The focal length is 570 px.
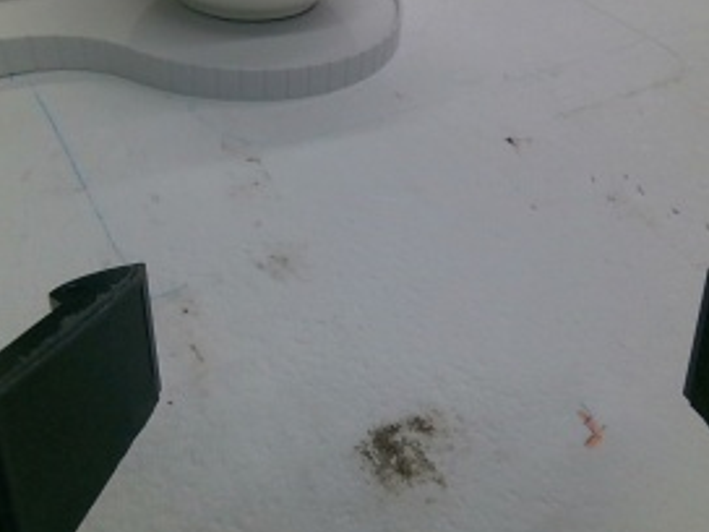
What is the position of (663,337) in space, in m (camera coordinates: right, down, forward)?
(0.102, 0.024, 0.184)

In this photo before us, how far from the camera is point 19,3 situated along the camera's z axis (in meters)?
0.259

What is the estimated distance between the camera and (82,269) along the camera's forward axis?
0.582 feet

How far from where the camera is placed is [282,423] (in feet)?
0.494

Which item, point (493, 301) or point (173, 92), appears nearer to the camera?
point (493, 301)

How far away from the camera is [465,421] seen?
15.7 cm

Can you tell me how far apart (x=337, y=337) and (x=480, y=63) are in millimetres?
195

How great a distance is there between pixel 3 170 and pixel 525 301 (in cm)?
18.8

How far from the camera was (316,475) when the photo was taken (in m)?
0.142

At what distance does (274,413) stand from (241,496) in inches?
0.90

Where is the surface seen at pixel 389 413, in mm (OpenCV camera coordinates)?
(10, 40, 156)

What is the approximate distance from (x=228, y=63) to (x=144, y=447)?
0.551 feet

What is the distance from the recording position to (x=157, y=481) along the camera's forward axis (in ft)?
0.451

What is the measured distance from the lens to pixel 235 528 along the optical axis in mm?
132

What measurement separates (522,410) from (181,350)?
0.324ft

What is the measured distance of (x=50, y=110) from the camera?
0.228 meters

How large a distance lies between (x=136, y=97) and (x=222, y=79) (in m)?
0.037

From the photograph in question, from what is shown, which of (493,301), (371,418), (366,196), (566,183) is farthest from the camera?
(566,183)

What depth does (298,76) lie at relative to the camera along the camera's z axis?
0.252 meters

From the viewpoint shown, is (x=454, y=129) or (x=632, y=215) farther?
(x=454, y=129)

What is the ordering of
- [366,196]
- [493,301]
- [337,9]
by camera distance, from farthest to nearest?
[337,9]
[366,196]
[493,301]

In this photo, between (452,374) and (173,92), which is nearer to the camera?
(452,374)

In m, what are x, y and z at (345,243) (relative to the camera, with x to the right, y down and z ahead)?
(-0.003, -0.008, 0.197)
